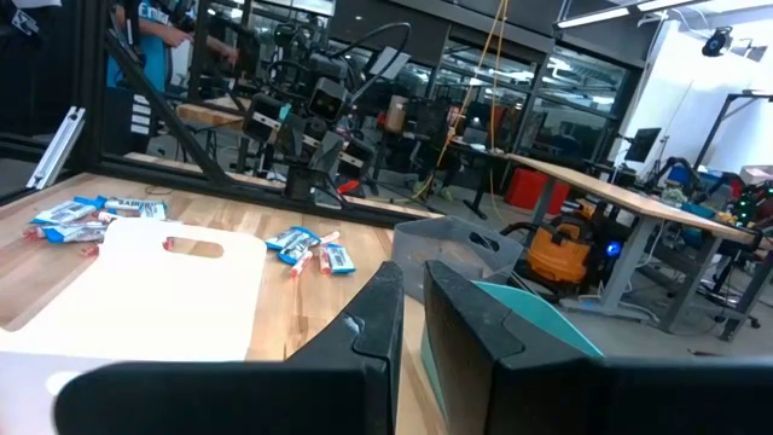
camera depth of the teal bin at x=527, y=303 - 0.439 m
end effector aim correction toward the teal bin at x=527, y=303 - 0.149 m to the right, then 0.193 m down
